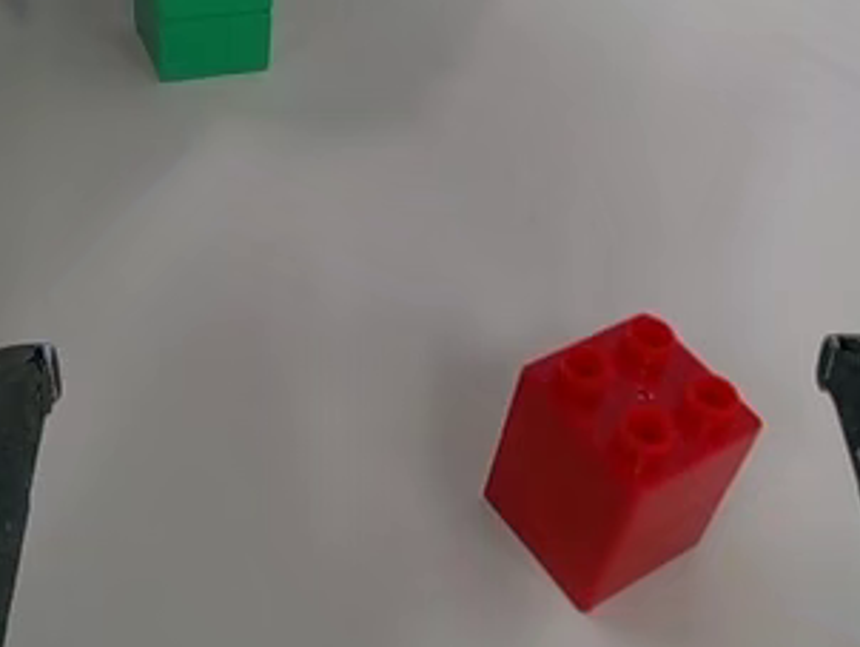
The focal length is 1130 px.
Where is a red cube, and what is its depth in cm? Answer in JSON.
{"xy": [627, 440], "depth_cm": 18.5}
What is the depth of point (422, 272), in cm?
26.9
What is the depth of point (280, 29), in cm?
33.8
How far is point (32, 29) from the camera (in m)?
0.323
